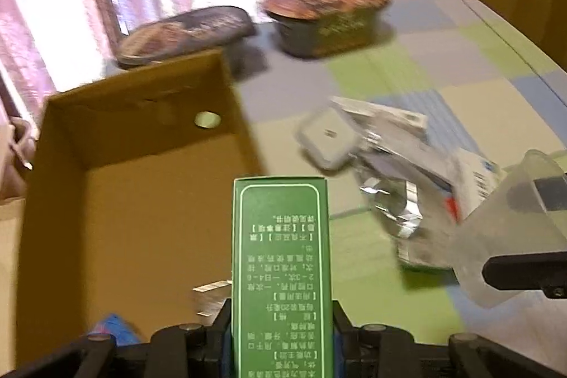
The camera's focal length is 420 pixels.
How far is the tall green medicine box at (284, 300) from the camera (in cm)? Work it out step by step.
Actual span ~ 3.0 cm
Opposite edges: (231, 300), (331, 300)
Span in pixels = 331 - 231 = 100 px
Depth = focal length * actual span / span in pixels = 420 * 3.0 / 100 = 12.6 cm
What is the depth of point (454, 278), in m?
0.394
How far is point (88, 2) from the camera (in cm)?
125.9
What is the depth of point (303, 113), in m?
0.560
